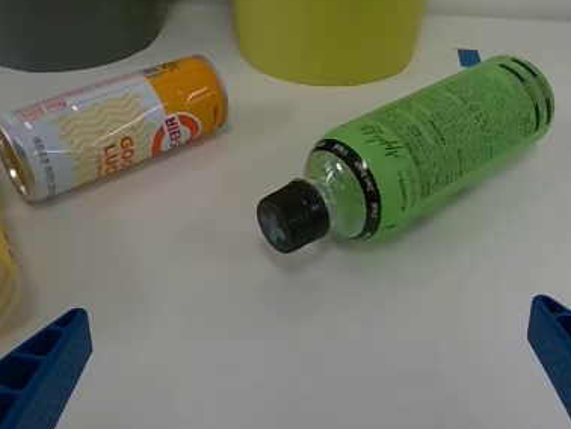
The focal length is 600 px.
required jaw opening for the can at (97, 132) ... 5.2 centimetres
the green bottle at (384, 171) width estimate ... 6.1 centimetres
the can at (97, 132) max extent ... 13.8 centimetres
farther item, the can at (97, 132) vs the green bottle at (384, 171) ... The can
